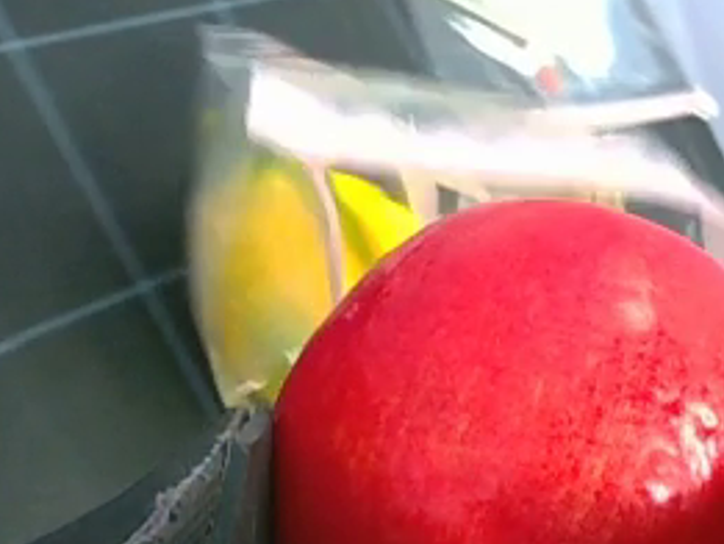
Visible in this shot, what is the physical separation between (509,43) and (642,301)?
52.3cm

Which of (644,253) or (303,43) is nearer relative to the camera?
(644,253)

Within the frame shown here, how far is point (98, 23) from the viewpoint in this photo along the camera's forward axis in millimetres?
488

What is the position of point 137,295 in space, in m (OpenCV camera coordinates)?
(-0.087, 0.010, 0.454)

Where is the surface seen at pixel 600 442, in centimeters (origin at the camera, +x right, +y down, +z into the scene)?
(2.7, 2.0, 12.3)

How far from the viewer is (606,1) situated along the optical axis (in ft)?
2.25

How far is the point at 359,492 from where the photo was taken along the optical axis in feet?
0.42

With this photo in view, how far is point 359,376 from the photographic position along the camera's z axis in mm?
134

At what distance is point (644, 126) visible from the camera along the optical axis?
0.70m

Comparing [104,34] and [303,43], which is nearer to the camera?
[104,34]

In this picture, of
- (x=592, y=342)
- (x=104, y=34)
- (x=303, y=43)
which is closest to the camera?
(x=592, y=342)

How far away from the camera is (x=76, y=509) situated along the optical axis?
411 mm

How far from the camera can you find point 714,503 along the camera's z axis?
0.12 meters

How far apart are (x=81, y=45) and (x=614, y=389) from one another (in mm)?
397

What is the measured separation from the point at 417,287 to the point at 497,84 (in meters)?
0.50

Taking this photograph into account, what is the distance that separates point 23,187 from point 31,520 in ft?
0.41

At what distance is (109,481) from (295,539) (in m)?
0.30

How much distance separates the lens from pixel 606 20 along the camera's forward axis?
684 millimetres

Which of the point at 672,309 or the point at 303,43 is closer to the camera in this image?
the point at 672,309

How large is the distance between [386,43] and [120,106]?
0.16 m

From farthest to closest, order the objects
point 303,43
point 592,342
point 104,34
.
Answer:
1. point 303,43
2. point 104,34
3. point 592,342

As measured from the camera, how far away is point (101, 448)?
0.42 meters

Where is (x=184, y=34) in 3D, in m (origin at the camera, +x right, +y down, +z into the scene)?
(-0.077, -0.106, 0.511)
